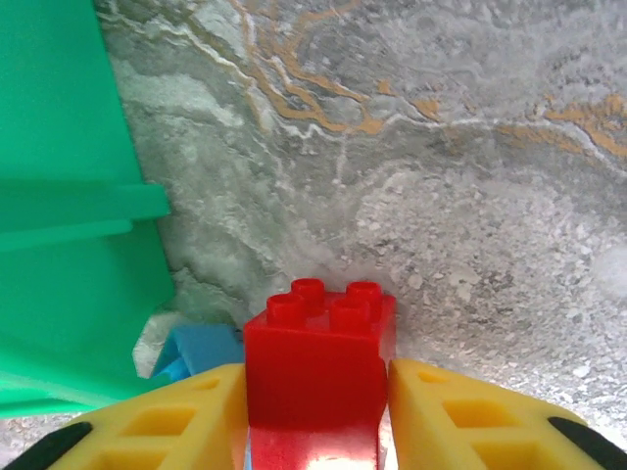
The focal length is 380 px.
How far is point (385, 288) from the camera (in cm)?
10.9
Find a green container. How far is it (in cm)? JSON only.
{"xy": [85, 278], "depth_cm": 9.3}
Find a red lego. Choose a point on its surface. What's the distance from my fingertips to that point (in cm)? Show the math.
Where the fingertips would meet: at (319, 380), depth ≈ 9.3 cm
Red lego: at (320, 347), depth ≈ 8.4 cm
Forward = object depth − fingertip depth = 8.4 − 9.3 = -0.9 cm
Right of the fingertips ≈ 0.0 cm
Down from the fingertips ≈ -1.1 cm
Total distance = √(forward² + right² + down²) = √((-0.9)² + 0.0² + (-1.1)²) = 1.4 cm
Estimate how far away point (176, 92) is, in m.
0.124
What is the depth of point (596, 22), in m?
0.085
